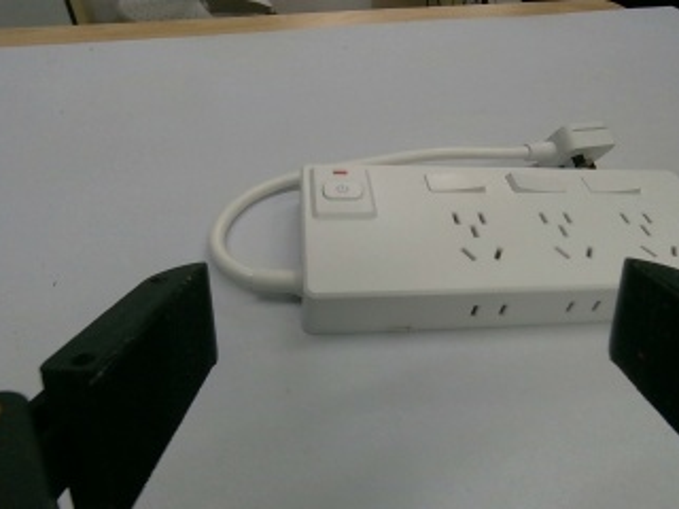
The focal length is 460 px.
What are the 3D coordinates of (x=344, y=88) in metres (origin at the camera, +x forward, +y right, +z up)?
(0.347, 0.004, 0.126)

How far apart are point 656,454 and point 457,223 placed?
119 millimetres

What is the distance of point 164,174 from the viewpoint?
26.2cm

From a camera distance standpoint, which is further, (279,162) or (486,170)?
(279,162)

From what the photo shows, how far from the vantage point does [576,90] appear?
37.4 centimetres

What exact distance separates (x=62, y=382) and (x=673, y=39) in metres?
0.64

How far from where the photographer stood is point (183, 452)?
0.518 feet

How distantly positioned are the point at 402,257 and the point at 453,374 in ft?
0.17

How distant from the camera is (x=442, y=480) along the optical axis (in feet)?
0.51

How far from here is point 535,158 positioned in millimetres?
266

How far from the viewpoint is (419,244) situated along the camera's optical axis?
20.0cm

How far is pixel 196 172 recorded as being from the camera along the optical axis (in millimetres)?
265

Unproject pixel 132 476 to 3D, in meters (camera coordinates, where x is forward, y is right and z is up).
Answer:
(0.071, -0.031, -0.034)

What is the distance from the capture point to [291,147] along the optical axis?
288 mm

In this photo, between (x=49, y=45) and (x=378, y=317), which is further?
(x=49, y=45)

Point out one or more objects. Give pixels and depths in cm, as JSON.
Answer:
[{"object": "plug", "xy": [580, 141], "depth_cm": 25.7}, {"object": "rocker switch", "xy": [340, 194], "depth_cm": 21.5}]

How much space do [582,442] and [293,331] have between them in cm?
11.9

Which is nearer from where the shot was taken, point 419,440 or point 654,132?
point 419,440
